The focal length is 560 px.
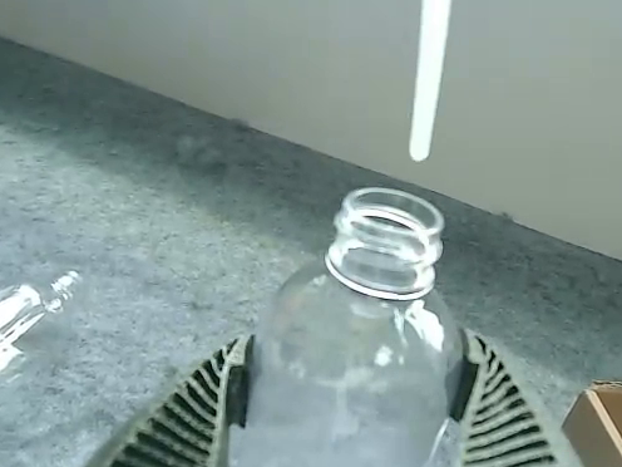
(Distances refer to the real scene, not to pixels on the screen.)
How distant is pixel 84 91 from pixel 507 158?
1.208ft

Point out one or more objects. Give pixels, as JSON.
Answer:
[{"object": "clear bottle", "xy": [360, 365]}]

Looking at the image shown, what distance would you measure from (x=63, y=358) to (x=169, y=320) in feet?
0.172

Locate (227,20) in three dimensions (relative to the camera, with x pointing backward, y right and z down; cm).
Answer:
(-48.2, -6.9, -17.8)

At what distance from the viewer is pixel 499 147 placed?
43.7cm

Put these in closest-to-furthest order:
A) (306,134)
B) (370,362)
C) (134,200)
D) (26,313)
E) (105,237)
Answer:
(370,362)
(26,313)
(105,237)
(134,200)
(306,134)

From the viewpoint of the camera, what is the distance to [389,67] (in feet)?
1.455

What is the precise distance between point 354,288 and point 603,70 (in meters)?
0.365

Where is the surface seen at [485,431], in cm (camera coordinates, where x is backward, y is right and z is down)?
(-9.5, 3.0, 3.4)

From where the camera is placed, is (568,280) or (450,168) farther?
(450,168)

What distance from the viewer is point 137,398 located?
0.840 feet

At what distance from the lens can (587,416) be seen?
24.3cm

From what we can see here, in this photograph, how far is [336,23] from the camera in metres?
0.445

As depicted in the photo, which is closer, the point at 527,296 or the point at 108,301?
the point at 108,301

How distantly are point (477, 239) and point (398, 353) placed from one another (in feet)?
1.110

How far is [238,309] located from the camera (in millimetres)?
315

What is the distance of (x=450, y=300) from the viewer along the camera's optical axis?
0.354 m

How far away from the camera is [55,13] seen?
0.549 metres
